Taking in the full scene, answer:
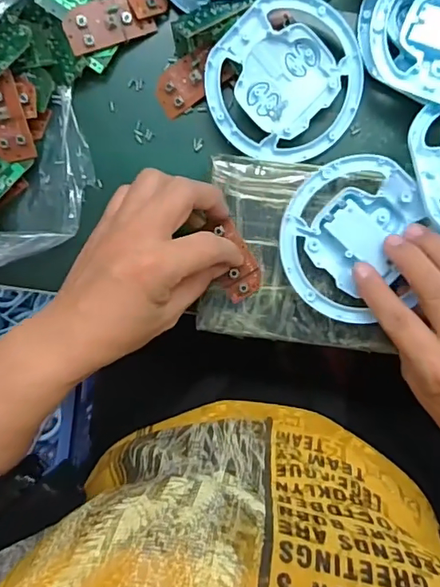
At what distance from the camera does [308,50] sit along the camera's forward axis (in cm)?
34.7

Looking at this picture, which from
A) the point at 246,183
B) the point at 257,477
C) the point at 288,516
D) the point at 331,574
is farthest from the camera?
the point at 246,183

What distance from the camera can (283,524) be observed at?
0.255 m

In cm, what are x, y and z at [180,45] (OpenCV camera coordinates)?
(-2.7, -17.4, 36.0)

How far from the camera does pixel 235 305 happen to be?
1.180 ft

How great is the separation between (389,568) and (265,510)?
6.4 cm

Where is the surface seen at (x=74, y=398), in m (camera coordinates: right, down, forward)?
(-0.217, 0.158, 0.769)

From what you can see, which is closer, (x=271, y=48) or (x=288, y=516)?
(x=288, y=516)

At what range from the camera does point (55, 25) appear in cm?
35.8

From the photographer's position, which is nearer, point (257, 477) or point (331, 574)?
point (331, 574)

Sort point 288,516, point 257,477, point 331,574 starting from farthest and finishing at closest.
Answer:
point 257,477 > point 288,516 > point 331,574

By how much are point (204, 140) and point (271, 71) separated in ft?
0.215

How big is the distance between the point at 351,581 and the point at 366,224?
208mm

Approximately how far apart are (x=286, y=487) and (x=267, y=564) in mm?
79

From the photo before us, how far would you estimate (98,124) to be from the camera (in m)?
0.376

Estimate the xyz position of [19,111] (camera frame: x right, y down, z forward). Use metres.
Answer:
(-0.140, -0.127, 0.363)

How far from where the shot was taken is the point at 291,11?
1.134 feet

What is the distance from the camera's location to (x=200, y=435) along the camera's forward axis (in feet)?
1.216

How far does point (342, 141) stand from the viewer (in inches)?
14.32

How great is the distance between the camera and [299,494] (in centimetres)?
30.0

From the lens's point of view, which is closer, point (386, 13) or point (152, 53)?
point (386, 13)

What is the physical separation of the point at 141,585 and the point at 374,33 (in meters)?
0.346

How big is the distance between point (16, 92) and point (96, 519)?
0.284 m
